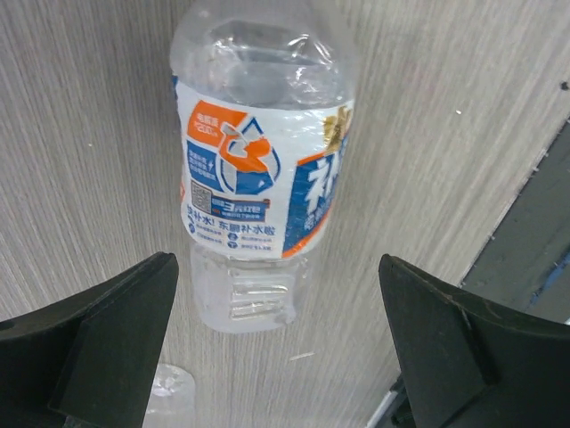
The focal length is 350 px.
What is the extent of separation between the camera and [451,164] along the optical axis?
0.649 feet

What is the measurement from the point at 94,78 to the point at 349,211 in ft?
0.510

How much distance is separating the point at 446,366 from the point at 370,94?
130 millimetres

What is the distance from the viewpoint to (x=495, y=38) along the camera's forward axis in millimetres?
158

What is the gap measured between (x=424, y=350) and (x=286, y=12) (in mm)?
144

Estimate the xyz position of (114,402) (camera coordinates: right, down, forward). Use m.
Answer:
(-0.046, 0.050, 0.093)

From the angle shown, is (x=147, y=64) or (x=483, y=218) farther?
(x=483, y=218)

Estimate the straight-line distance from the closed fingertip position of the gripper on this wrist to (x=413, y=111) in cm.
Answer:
10.4

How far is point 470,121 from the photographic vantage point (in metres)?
0.182

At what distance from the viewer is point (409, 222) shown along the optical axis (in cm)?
22.4

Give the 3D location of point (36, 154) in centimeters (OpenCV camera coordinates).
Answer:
(-13.9, -3.4, 19.3)

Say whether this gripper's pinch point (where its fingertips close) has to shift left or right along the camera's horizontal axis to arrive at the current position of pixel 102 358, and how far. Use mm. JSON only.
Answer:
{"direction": "left", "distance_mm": 43}

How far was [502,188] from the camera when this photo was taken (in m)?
0.208

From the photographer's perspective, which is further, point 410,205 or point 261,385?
point 261,385

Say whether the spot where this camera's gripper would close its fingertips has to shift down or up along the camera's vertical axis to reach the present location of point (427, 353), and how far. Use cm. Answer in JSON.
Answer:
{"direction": "down", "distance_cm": 2.2}

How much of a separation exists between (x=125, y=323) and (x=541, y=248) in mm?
259

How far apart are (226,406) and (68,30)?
0.372 m

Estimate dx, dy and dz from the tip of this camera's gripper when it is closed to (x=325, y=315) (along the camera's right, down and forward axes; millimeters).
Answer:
(35, 62, 133)

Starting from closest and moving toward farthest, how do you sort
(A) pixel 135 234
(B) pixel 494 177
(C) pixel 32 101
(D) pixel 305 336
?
(C) pixel 32 101 → (B) pixel 494 177 → (A) pixel 135 234 → (D) pixel 305 336

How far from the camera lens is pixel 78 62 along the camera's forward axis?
16.4 centimetres

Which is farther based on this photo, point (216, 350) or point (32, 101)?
point (216, 350)

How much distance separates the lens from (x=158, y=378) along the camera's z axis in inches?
13.59

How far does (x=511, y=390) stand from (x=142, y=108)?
184 mm

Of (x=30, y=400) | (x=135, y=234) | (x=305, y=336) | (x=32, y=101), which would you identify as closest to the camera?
(x=30, y=400)

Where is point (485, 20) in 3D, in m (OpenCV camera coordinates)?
(0.089, -0.087, 0.154)

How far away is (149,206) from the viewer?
0.707 feet

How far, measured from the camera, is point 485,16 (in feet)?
0.501
